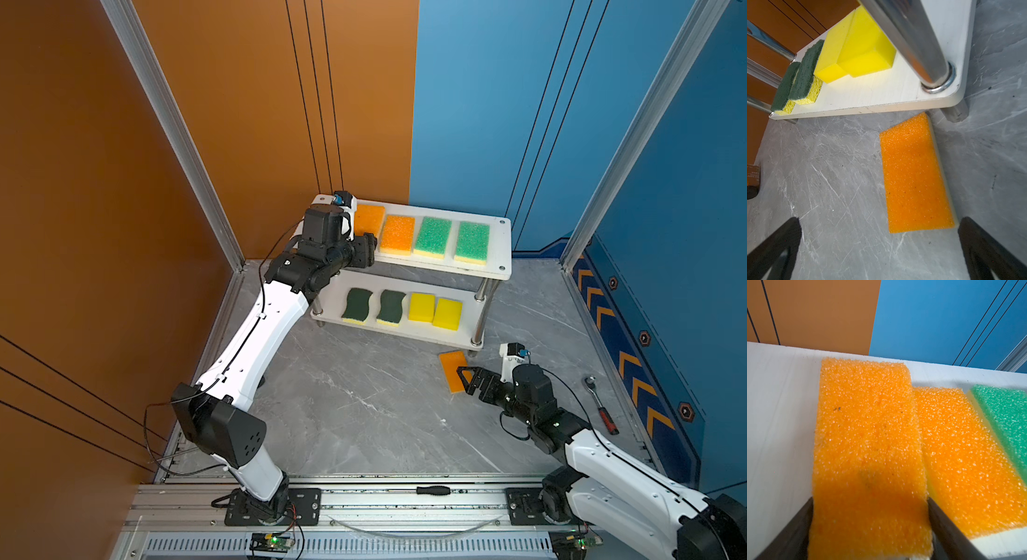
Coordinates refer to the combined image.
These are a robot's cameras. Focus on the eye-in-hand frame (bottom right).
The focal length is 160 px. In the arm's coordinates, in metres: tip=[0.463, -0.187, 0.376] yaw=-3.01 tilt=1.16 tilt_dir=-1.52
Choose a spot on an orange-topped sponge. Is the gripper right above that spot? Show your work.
Orange-topped sponge: at (870, 449)
Going straight down, the gripper lands at: (869, 508)
Gap right in the image ≈ -0.004 m
Gap up in the image ≈ 0.023 m
Image right, in the arm's axes = (cos(yaw), sin(yaw)) = (cos(-3.01), sin(-3.01)) = (-0.991, -0.131)
Image up, in the arm's axes = (-sin(yaw), cos(yaw)) = (0.131, -0.991)
Move = gap right × image right + gap up × image up = -0.004 × (-0.991, -0.131) + 0.023 × (0.131, -0.991) = (0.007, -0.022) m
Target = tip + move = (0.463, -0.187) + (0.007, -0.022) = (0.470, -0.209) m
Distance to move = √(0.007² + (-0.022)²) = 0.023 m
Lined up (within 0.02 m)? 0.023 ≥ 0.02, so no
